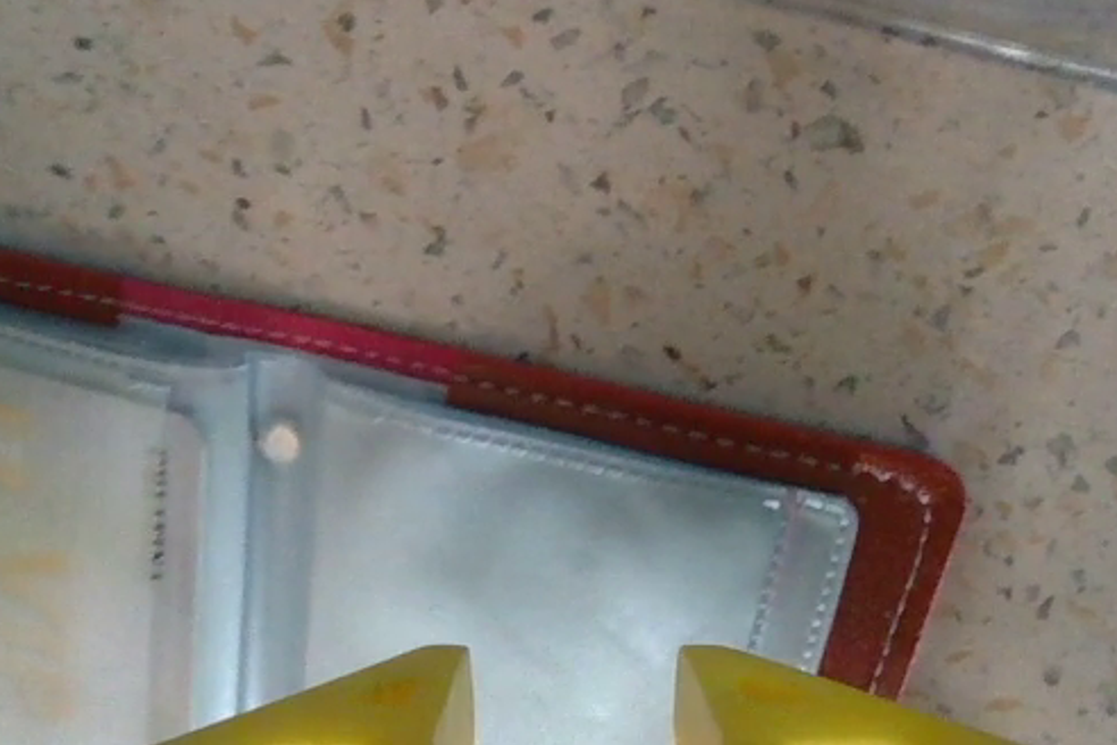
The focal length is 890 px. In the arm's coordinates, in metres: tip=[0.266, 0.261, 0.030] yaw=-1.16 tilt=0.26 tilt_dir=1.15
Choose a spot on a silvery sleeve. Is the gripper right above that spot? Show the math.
Silvery sleeve: at (557, 555)
Going straight down, the gripper lands at: (590, 625)
Gap right in the picture ≈ -0.004 m
Gap up in the picture ≈ 0.009 m
Picture right, in the arm's axes = (cos(yaw), sin(yaw)) = (cos(-1.16), sin(-1.16)) = (0.399, -0.917)
Picture up, in the arm's axes = (-sin(yaw), cos(yaw)) = (0.917, 0.399)
Move = gap right · picture right + gap up · picture up = -0.004 · (0.399, -0.917) + 0.009 · (0.917, 0.399) = (0.007, 0.007) m
New position = tip + move = (0.266, 0.261) + (0.007, 0.007) = (0.273, 0.268) m
Length of the move = √(0.007² + 0.007²) = 0.010 m
Lined up (within 0.02 m)? 0.010 < 0.02, so yes
